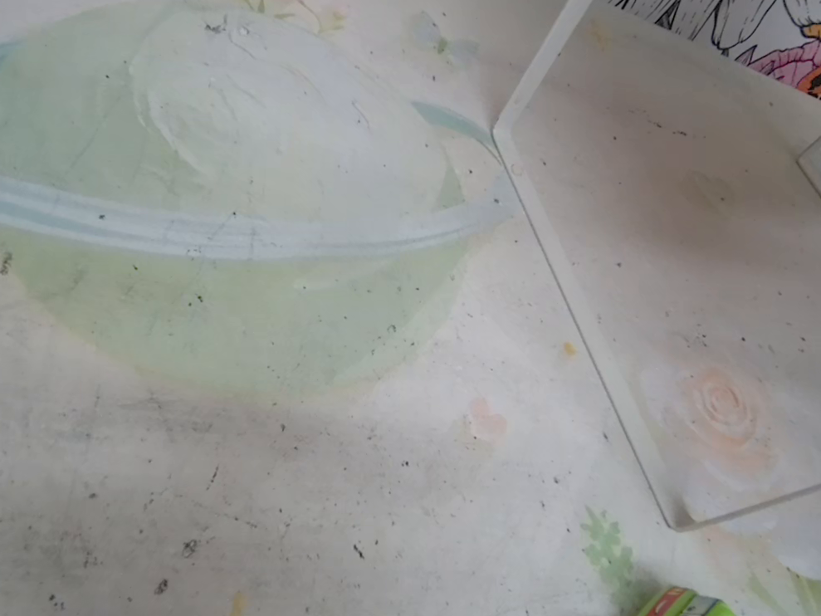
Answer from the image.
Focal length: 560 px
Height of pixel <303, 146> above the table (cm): 0.0
